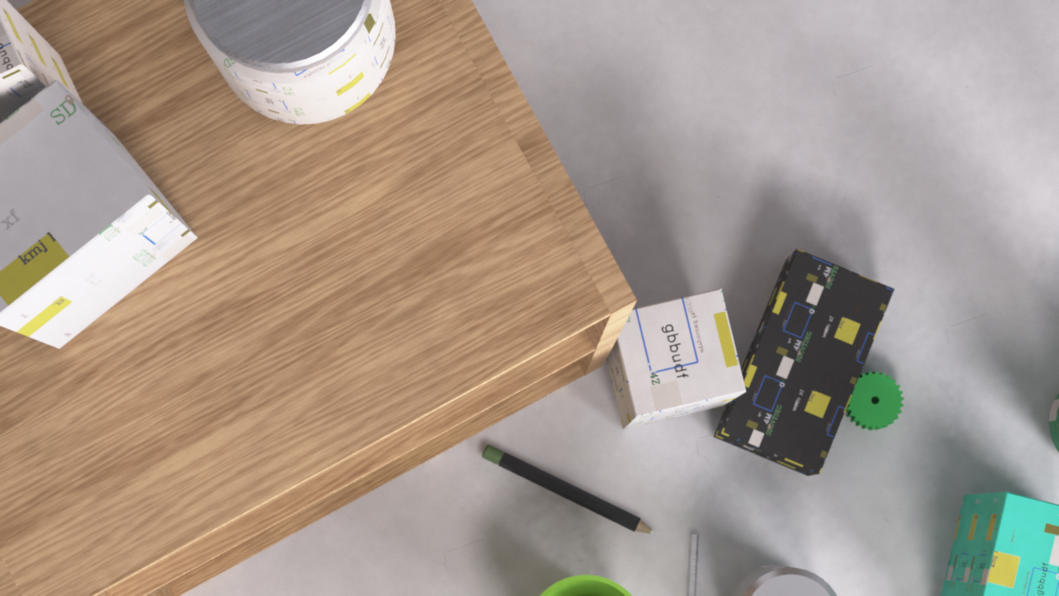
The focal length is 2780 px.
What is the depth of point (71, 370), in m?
1.308
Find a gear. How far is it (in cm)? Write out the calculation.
Pixel: (882, 398)
Opposite edges: (866, 428), (888, 375)
Apparent size = √((888 − 866)² + (428 − 375)²) = 57 px
Actual size ≈ 3.8 cm
Distance from the camera = focal length × actual size ÷ apparent size = 2780 × 3.8 ÷ 57 = 185.3 cm
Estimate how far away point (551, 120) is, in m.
1.861
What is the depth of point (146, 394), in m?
1.307
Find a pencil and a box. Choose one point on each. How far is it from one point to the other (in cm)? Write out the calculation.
Pencil: pixel (565, 489), depth ≈ 183.1 cm
Box: pixel (804, 362), depth ≈ 177.1 cm
Offset across the image ≈ 17.4 cm
Depth offset = 183.1 − 177.1 = 6.0 cm
Distance = √(offset across the image² + depth offset²) = √(17.4² + 6.0²) = 18.4 cm
